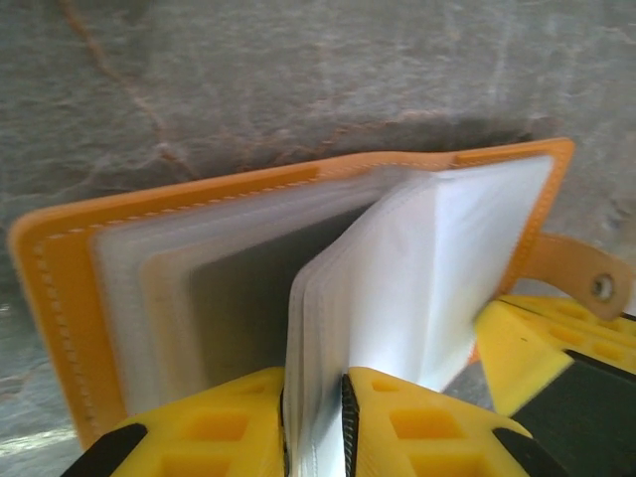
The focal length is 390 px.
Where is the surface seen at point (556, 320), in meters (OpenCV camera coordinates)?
(0.090, 0.030, 0.143)

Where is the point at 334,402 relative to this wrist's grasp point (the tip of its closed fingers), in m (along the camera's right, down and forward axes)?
(0.004, 0.005, 0.000)

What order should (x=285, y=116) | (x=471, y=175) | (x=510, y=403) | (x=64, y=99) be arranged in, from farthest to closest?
(x=510, y=403)
(x=471, y=175)
(x=285, y=116)
(x=64, y=99)

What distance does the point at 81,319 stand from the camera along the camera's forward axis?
0.260ft

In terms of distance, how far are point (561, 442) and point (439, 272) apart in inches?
2.71

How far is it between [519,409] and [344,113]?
0.380 ft

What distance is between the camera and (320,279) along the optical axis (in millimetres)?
82

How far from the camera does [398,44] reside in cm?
9.3

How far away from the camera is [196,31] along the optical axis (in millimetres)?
71

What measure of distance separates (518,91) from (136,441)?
0.133 meters

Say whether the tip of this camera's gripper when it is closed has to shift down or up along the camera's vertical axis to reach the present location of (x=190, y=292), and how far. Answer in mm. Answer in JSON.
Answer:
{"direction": "up", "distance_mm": 23}

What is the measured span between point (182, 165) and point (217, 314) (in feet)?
0.116

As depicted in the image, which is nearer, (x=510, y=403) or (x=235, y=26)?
(x=235, y=26)

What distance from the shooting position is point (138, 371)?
0.295 feet

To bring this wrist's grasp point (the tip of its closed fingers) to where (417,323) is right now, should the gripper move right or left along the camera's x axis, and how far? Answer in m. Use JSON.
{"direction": "right", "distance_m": 0.033}

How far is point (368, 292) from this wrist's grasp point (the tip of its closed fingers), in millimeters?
26

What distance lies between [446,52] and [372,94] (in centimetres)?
2.5

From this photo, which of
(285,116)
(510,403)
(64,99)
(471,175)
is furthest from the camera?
(510,403)

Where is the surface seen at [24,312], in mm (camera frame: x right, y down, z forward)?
(-58, 15, 78)

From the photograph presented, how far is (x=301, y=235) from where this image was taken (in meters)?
0.096

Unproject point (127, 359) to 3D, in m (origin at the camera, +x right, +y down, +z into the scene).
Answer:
(-0.042, 0.027, 0.088)

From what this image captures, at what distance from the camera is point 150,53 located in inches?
2.72

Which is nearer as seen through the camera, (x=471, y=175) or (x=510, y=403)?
(x=471, y=175)

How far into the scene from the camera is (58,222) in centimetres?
7.1

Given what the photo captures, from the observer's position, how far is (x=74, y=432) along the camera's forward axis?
0.096 m

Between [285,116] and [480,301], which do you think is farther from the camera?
[480,301]

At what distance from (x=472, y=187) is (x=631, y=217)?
0.153 m
